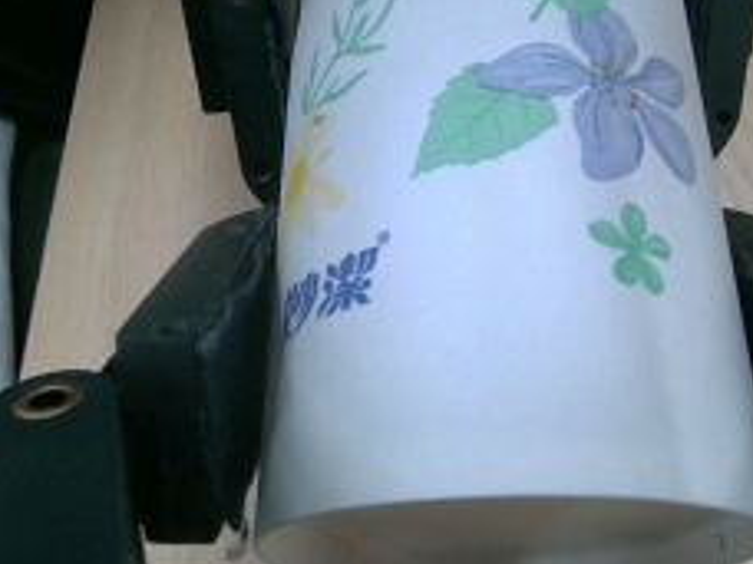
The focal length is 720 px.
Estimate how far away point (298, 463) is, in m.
0.06
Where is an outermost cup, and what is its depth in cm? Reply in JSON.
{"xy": [513, 450], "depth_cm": 5.6}
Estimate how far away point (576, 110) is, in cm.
6.9
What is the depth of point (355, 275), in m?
0.07
